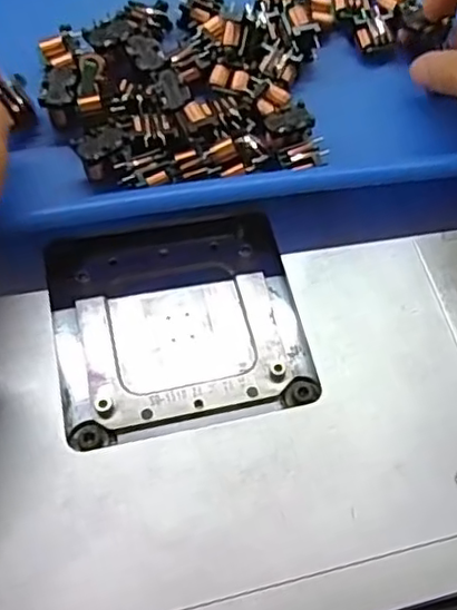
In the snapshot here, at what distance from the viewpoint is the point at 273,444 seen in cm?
24.0

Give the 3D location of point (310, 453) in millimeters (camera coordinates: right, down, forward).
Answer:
(31, 55, 239)

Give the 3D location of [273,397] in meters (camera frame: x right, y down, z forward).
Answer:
(0.018, 0.038, 0.261)

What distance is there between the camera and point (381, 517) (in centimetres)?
22.9

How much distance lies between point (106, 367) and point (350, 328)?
10.0 centimetres

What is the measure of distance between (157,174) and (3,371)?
0.104 m

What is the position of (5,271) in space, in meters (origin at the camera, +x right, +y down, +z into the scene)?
(-0.090, -0.013, 0.280)

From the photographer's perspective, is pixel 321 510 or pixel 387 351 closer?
pixel 321 510

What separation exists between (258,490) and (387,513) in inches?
1.89

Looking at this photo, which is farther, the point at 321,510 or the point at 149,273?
the point at 149,273

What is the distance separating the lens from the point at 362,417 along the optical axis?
0.247m

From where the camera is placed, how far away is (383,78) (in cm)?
34.0

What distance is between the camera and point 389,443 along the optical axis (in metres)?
0.242

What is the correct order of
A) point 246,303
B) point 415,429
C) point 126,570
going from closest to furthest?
point 126,570
point 415,429
point 246,303

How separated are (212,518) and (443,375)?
107 mm

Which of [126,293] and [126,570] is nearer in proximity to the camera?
[126,570]

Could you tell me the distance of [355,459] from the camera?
0.239 m

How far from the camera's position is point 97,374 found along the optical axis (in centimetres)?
26.4

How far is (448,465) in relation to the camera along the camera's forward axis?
0.778 feet

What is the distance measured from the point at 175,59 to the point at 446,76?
0.127 metres

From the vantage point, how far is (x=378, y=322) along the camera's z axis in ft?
0.892

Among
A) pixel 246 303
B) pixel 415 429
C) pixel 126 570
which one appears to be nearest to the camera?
pixel 126 570

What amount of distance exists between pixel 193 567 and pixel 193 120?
187 millimetres
